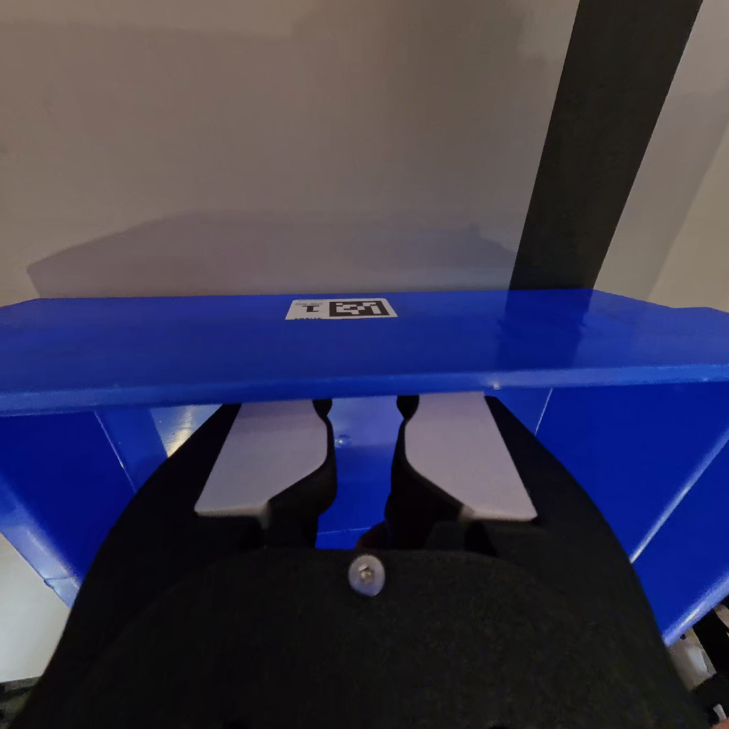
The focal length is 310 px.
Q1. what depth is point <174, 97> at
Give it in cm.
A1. 11.0 cm.

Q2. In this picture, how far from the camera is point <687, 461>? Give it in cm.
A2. 12.3 cm.

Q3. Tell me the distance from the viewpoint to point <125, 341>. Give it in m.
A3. 0.076 m.

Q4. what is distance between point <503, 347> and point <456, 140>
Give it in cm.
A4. 10.3 cm.

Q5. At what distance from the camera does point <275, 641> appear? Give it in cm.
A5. 4.2 cm.

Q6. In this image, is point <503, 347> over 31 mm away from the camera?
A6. Yes.

